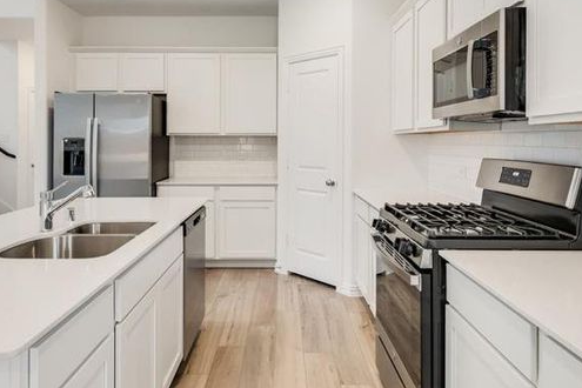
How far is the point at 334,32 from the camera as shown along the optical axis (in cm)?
378

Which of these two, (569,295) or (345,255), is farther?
(345,255)

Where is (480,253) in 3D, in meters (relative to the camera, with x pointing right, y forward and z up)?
(0.68, 1.67, -0.20)

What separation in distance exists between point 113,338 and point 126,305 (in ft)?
0.39

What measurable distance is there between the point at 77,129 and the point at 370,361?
3387 mm

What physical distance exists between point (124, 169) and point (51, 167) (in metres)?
0.81

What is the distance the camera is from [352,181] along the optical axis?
3.76m

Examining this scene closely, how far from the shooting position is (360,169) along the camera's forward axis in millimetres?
3753

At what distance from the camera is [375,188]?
3729 millimetres

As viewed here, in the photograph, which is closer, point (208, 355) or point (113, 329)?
point (113, 329)

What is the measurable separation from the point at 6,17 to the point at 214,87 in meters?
2.25

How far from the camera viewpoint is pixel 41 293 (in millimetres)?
1210

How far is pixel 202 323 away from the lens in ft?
10.7

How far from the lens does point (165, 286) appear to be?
2145 millimetres

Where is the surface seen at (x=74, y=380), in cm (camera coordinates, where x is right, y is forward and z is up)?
(-57, 123, -48)

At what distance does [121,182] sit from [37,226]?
2.27 m

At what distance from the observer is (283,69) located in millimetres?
4238

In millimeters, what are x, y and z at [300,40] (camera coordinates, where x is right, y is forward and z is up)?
(84, 4071, 1466)

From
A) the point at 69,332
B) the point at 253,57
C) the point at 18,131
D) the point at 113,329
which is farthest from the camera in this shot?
the point at 18,131

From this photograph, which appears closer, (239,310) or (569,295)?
(569,295)

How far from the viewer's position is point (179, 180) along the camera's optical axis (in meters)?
4.78

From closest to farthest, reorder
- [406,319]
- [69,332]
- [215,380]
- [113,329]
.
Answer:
1. [69,332]
2. [113,329]
3. [406,319]
4. [215,380]

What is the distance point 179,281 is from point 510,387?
64.5 inches
